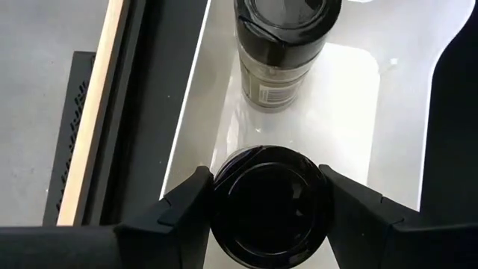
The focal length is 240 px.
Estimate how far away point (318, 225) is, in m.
0.082
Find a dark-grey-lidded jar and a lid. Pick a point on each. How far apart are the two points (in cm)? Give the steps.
Dark-grey-lidded jar: pixel (284, 26), depth ~ 9.3 cm
Lid: pixel (272, 204), depth ~ 8.2 cm
Offset in the image plane ~ 6.6 cm
Depth offset = 9.3 - 8.2 = 1.1 cm
Distance = sqrt(offset in the image plane**2 + depth offset**2) = sqrt(6.6**2 + 1.1**2) = 6.7 cm
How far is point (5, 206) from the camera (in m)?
1.037
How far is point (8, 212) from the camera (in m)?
1.033
